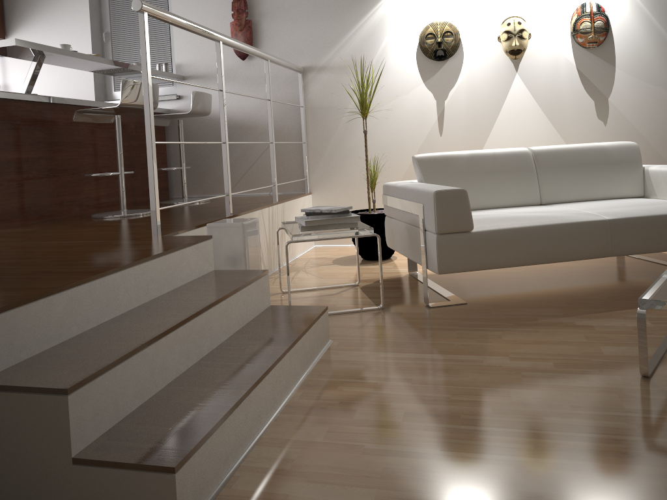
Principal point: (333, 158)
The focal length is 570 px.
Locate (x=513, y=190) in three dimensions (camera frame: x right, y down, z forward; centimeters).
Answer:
(105, 19, 333)

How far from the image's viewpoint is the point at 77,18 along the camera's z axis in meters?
5.28

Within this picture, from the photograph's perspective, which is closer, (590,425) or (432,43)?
(590,425)

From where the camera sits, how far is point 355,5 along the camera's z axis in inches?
181

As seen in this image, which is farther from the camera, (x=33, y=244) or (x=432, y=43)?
(x=432, y=43)

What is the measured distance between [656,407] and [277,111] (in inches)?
143

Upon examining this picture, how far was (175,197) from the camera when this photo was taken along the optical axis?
5.06 m

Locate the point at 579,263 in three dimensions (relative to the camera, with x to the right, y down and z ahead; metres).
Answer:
(1.52, 0.65, 3.52)

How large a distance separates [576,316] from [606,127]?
6.98 feet

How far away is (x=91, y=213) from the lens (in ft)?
13.0

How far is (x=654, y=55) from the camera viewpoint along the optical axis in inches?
160

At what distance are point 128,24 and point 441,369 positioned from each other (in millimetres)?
4483

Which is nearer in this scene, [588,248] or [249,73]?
[588,248]

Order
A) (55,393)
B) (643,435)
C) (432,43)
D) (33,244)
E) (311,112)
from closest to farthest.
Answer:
(55,393) → (643,435) → (33,244) → (432,43) → (311,112)

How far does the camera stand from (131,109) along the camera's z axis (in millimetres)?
3628

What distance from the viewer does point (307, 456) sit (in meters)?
1.47

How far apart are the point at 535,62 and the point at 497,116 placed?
484 mm

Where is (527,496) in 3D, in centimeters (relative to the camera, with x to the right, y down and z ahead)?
(43, 74, 125)

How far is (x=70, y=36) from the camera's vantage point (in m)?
5.30

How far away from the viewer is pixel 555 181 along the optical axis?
11.1 feet

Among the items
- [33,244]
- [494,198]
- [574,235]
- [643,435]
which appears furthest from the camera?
[494,198]

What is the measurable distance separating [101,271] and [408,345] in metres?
1.19

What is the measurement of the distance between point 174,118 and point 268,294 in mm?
2610
